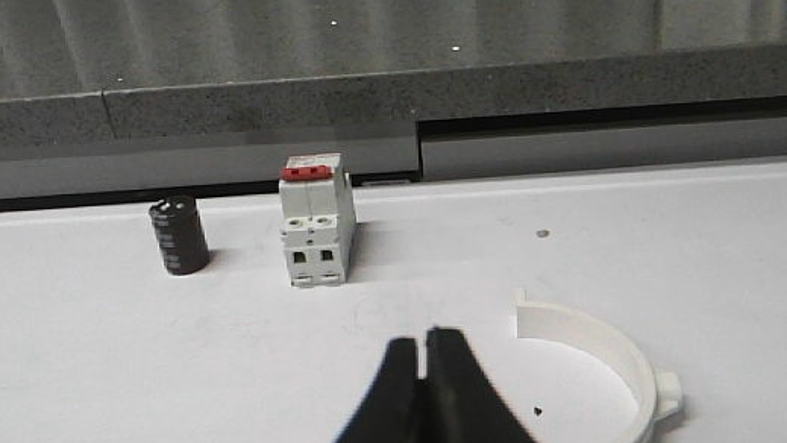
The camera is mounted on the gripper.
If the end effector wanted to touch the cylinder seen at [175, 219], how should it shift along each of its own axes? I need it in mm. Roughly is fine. 164 to the left, 120 down, 350 forward
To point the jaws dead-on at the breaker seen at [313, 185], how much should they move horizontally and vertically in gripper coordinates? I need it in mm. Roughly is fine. 71 to the left, 91 down
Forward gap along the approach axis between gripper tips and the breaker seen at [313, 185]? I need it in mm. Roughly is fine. 335
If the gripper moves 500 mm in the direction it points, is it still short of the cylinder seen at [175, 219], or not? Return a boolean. False
